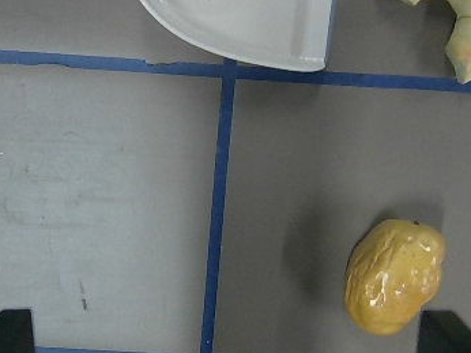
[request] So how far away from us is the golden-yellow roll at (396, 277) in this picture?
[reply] 457 mm
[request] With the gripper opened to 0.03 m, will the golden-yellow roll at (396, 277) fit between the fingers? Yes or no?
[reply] no
